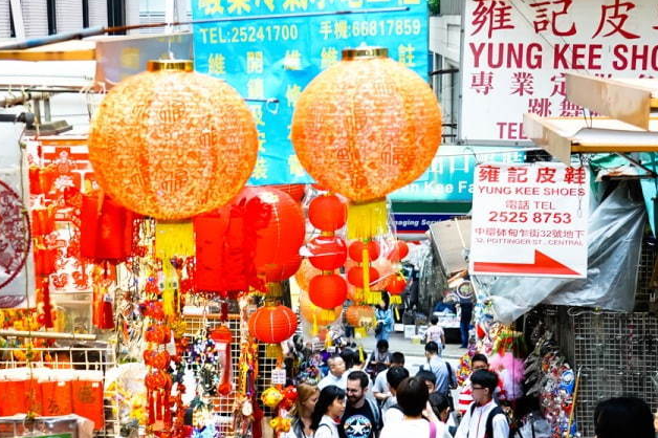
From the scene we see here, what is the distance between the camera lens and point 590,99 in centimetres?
636

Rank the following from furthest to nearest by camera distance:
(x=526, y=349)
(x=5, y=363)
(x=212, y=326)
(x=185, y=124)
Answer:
(x=526, y=349) → (x=212, y=326) → (x=5, y=363) → (x=185, y=124)

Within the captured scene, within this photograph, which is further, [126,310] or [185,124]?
[126,310]

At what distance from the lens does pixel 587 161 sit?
13.3 m

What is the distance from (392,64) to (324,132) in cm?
59

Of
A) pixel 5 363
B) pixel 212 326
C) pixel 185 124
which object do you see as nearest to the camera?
pixel 185 124

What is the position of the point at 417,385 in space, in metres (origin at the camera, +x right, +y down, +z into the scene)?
(0.67, 1.27, 9.16)

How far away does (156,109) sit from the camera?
6010 millimetres

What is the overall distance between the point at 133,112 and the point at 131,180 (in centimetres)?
35

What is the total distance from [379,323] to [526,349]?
796cm

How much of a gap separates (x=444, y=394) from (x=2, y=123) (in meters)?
11.1

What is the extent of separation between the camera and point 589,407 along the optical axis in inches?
533

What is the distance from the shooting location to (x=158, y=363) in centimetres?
888

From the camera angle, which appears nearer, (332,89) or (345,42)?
(332,89)

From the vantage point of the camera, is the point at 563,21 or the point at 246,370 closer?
the point at 563,21

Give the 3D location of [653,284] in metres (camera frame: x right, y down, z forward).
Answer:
(3.61, 0.74, 13.62)

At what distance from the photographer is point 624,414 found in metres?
6.38

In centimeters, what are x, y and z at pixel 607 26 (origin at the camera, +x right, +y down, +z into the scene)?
(197, -136, 873)

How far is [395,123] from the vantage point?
21.7 feet

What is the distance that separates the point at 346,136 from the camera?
21.6ft

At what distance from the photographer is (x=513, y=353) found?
15363mm

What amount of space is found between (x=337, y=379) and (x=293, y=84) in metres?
5.91

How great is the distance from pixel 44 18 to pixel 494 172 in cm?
1874
